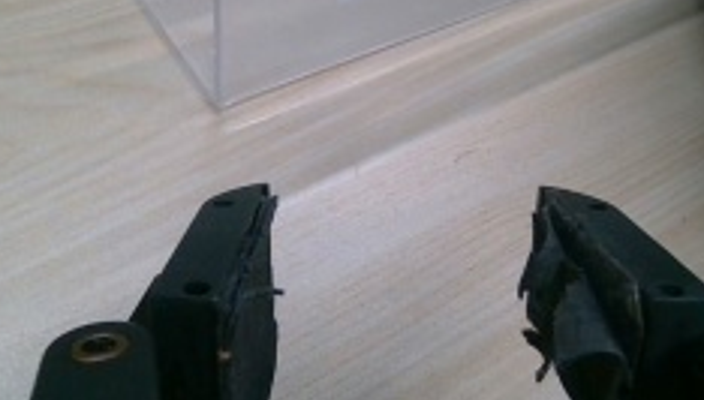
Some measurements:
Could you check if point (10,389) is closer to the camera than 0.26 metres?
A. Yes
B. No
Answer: A
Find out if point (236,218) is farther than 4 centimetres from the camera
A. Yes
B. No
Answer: A
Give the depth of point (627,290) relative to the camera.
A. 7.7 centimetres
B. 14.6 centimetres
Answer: A
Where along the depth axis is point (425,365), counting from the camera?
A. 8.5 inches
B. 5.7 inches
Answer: B
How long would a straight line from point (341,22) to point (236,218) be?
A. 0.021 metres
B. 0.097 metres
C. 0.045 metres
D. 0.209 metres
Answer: B
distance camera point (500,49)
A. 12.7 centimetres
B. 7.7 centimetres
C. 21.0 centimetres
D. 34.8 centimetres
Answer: C
